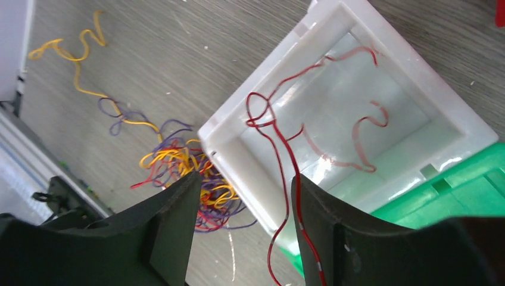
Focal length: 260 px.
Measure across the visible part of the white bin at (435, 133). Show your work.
Real span ≈ 17.4 cm
Edge pixels: (256, 217), (420, 58)
Span in pixels = √((420 - 256)² + (217 - 58)²) = 228 px
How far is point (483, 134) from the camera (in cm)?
13.1
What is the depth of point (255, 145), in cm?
27.1
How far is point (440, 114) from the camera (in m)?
0.14
